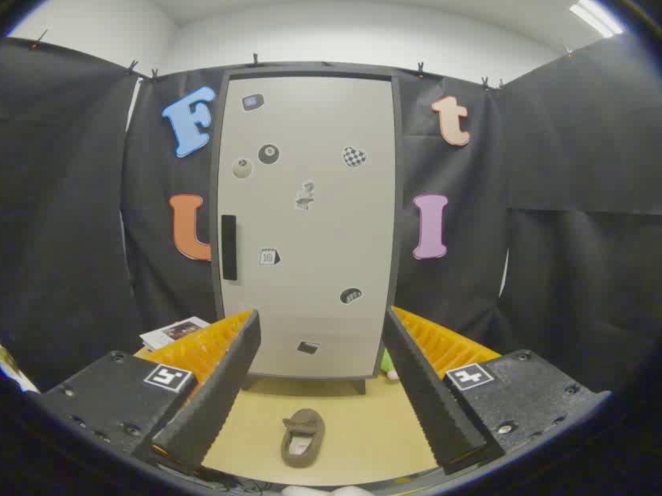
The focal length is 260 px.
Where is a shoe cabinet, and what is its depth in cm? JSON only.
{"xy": [308, 224], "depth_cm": 50.4}
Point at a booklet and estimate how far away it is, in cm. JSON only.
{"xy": [173, 333], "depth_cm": 69.7}
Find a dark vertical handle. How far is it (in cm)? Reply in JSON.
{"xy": [229, 248], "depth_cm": 50.9}
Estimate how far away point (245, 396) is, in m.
0.549
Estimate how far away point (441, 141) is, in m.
1.003
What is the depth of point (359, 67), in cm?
98.9
